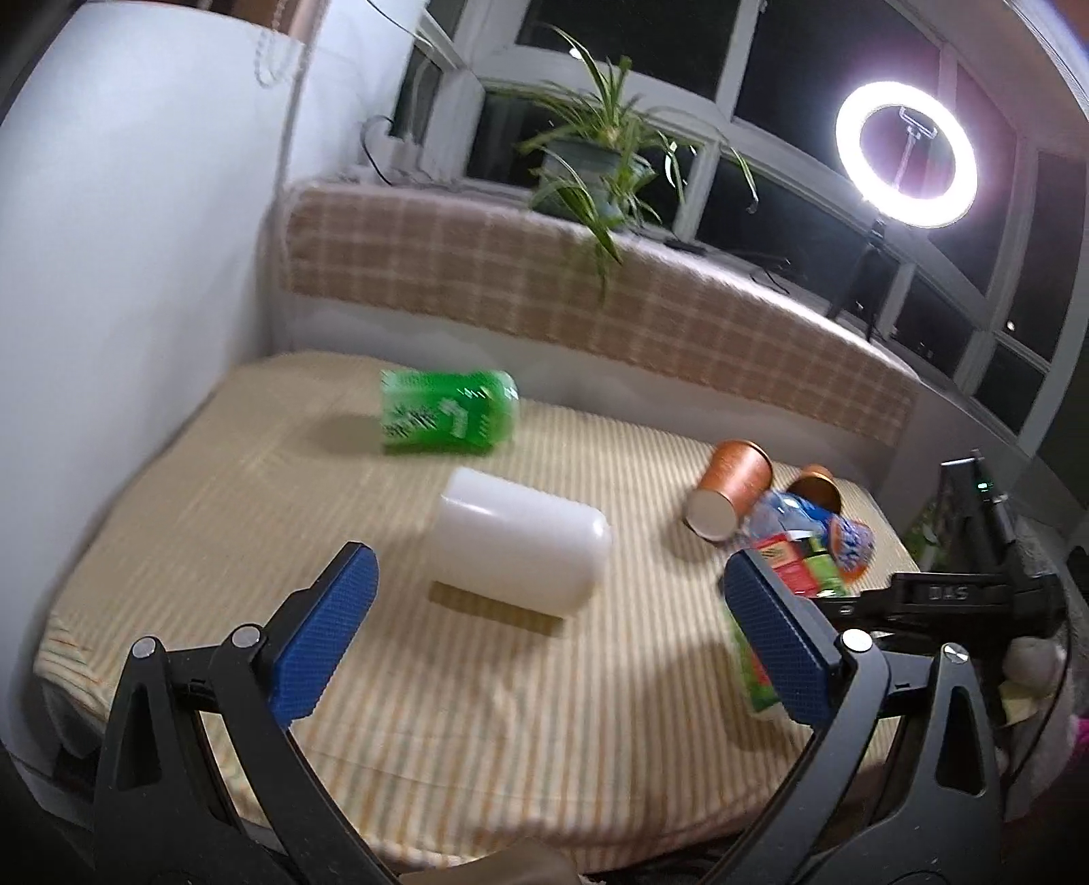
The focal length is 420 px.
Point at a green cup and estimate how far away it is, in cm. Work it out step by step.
Location: (445, 413)
Endpoints: (381, 411), (517, 413)
Span in the image = √((517 - 381)² + (413 - 411)²) = 136 px
True span ≈ 11.5 cm
Depth = focal length × true span / span in the image = 420 × 11.5 / 136 = 35.5 cm
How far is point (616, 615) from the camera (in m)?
0.263
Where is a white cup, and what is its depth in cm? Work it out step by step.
Location: (520, 548)
Endpoints: (433, 519), (605, 573)
Span in the image = √((605 - 433)² + (573 - 519)²) = 180 px
True span ≈ 9.8 cm
Depth = focal length × true span / span in the image = 420 × 9.8 / 180 = 22.9 cm
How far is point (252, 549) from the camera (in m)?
0.219
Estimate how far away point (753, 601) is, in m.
0.088
